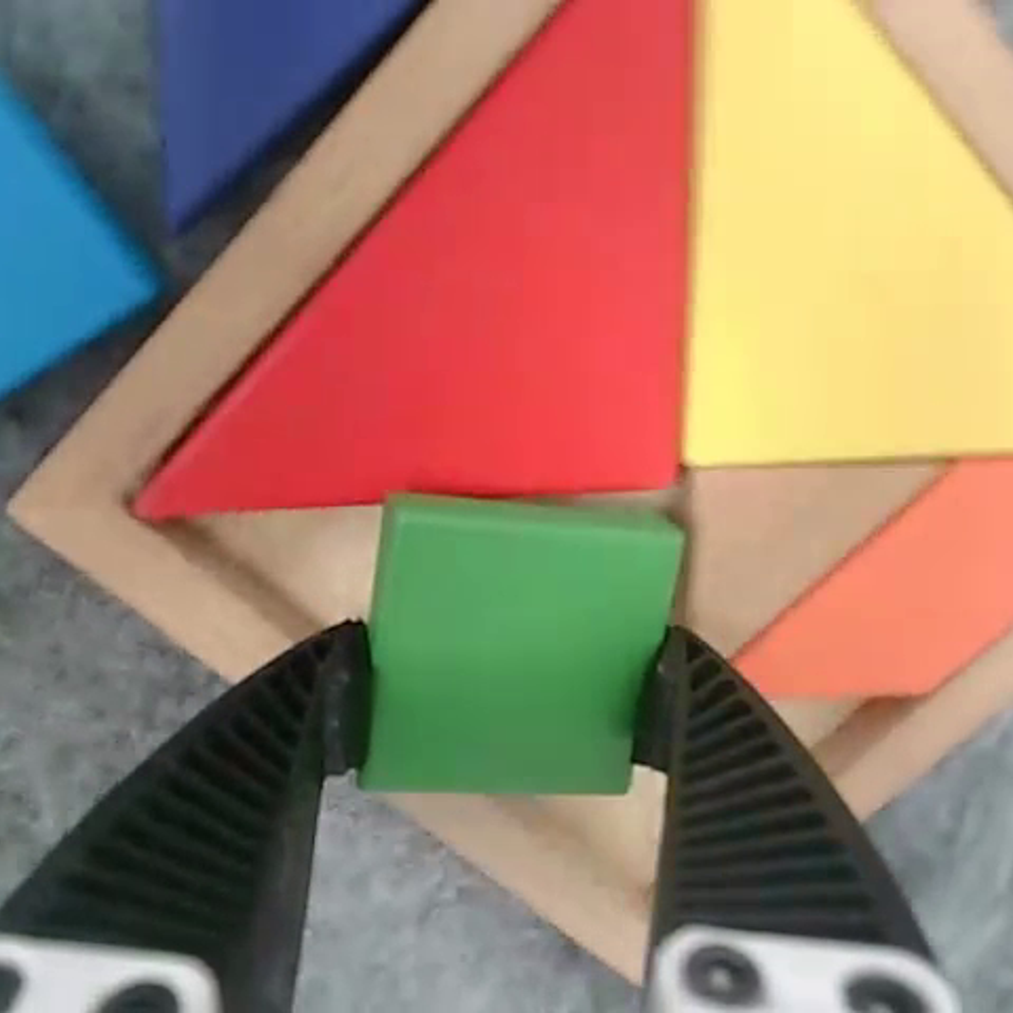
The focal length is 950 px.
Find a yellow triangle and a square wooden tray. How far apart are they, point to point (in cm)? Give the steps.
Yellow triangle: pixel (857, 277), depth ~ 12.2 cm
Square wooden tray: pixel (184, 572), depth ~ 12.6 cm
Offset across the image ~ 9.5 cm
Depth offset = 12.6 - 12.2 = 0.4 cm
Distance = sqrt(offset across the image**2 + depth offset**2) = sqrt(9.5**2 + 0.4**2) = 9.5 cm
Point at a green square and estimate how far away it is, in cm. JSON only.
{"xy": [518, 644], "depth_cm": 12.3}
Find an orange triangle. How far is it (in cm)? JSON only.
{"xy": [952, 581], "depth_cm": 13.8}
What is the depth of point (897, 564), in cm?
13.7
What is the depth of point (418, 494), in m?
0.124
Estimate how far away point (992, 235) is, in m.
0.122
